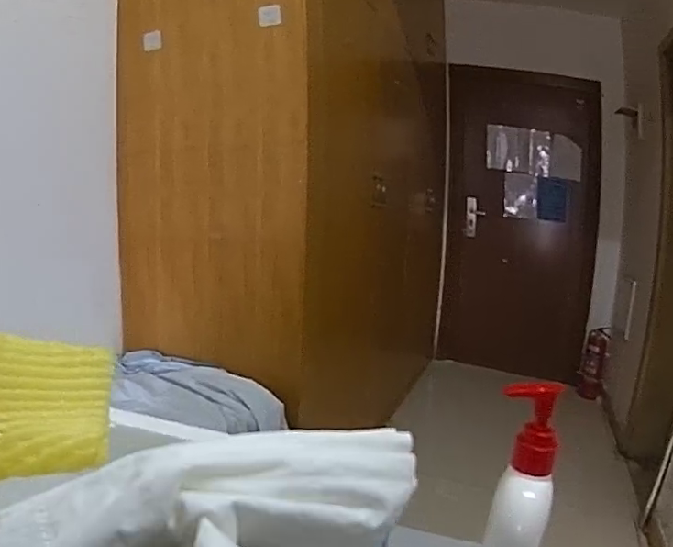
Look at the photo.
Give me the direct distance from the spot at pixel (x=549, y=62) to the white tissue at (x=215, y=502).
About 4.00 metres
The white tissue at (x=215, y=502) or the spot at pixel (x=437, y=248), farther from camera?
The spot at pixel (x=437, y=248)
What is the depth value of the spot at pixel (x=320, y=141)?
About 1.47 metres
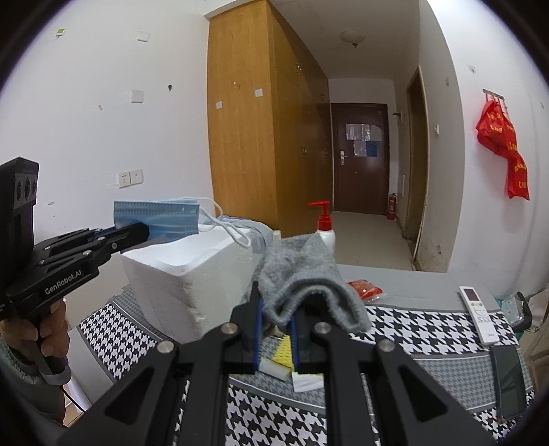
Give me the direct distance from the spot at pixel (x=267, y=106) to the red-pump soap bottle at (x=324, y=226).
About 1.27 metres
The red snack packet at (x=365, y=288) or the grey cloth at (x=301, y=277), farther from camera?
The red snack packet
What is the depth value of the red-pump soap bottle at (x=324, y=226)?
About 0.38 metres
